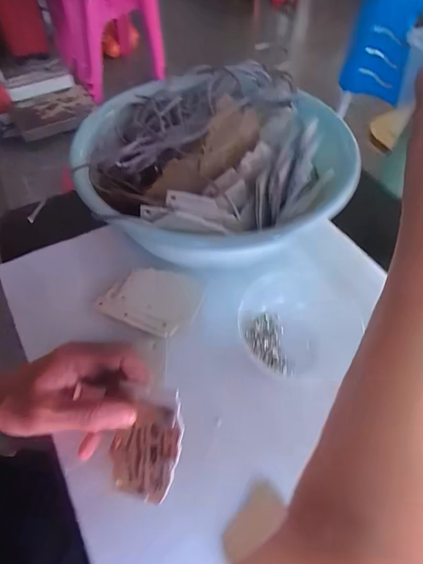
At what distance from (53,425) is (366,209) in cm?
49.0

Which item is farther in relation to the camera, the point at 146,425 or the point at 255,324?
the point at 255,324

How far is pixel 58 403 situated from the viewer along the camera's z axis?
25.5cm

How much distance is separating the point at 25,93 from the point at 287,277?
215.6 centimetres

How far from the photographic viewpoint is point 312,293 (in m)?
0.36

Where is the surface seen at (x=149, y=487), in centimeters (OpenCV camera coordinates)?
(-4.5, 15.0, 25.9)

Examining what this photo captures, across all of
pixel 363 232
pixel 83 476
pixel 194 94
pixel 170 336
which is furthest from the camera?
pixel 363 232

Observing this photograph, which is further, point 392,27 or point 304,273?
point 392,27

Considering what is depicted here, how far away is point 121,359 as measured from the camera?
0.889 feet

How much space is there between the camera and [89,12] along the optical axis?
2068 mm

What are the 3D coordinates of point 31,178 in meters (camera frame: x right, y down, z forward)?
(-0.925, -0.532, 1.832)

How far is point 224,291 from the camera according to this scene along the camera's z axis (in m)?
0.37

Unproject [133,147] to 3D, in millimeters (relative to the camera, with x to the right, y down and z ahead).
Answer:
(-83, -144, 379)

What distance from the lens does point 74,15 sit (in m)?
2.11

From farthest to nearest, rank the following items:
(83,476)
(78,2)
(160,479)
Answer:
(78,2), (83,476), (160,479)

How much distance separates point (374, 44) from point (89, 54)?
2055 mm

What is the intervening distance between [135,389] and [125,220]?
144mm

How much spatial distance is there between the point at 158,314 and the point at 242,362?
9.6cm

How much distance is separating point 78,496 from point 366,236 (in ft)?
1.66

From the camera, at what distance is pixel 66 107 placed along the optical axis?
1.84 metres

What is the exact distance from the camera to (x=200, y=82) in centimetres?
47.0

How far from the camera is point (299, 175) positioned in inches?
14.57

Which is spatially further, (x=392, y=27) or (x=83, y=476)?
(x=392, y=27)
